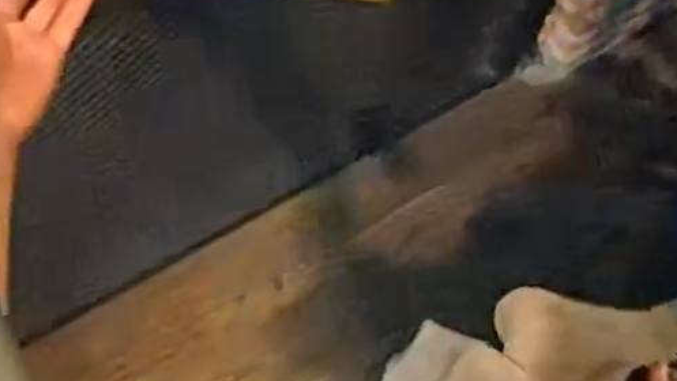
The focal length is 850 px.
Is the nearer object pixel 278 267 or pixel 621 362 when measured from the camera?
pixel 621 362

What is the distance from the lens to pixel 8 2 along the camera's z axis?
535 mm

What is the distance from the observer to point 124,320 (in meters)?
1.496

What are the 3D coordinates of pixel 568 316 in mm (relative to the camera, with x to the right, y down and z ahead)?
(152, 83, 589)

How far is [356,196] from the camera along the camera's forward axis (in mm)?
1628

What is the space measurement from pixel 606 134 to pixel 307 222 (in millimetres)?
728

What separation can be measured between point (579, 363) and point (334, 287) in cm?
106.3

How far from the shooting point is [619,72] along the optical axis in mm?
1813

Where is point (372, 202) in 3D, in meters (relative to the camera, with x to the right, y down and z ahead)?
(0.062, 0.021, 1.640)

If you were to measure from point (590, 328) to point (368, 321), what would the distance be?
1.077m

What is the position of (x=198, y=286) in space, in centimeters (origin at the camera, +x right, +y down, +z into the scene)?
(-25.6, 17.3, 154.3)

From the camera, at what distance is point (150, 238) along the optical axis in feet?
4.901

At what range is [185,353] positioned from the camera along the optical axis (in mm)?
1530

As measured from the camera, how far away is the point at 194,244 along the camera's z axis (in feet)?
5.046

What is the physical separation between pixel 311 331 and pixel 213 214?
11.18 inches

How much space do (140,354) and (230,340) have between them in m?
0.163

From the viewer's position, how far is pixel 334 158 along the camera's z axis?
1.588 metres

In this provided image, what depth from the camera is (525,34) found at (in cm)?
171.3
